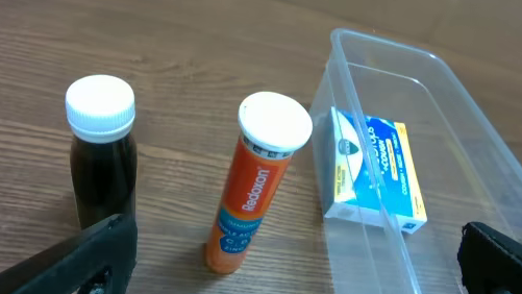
Prompt: Would a gripper entering from the left border of the photo reach the dark bottle at (x=100, y=94) sooner than one entering from the right border?
A. yes
B. no
Response: A

Prompt: If a perception system reported the dark bottle at (x=100, y=94)'s side relative to the gripper in the camera view with left and right swapped by a bug, which side would it report, right or left?
A. left
B. right
Response: B

